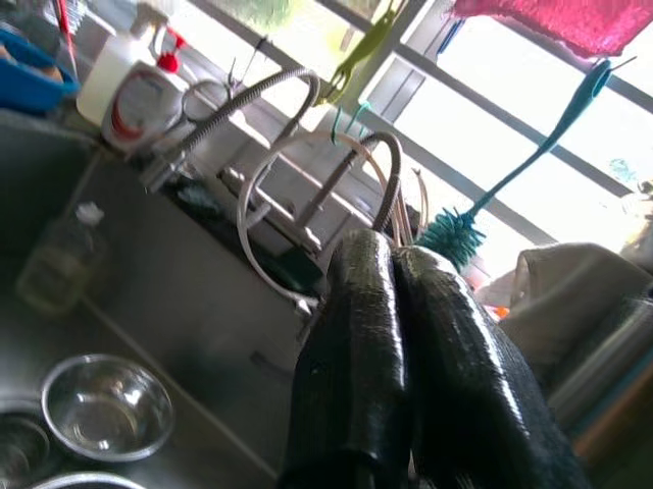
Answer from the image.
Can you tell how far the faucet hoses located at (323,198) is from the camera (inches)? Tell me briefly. Measured from the camera, the faucet hoses located at (323,198) is 22.5 in away.
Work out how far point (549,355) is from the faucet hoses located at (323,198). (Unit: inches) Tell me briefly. Going straight from point (549,355) to the faucet hoses located at (323,198) covers 12.9 in.
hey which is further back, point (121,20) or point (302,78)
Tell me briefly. Checking point (121,20) against point (302,78), the farther from the camera turns out to be point (121,20).
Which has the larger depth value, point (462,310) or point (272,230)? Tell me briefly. Of point (462,310) and point (272,230), the more remote from the camera is point (272,230).
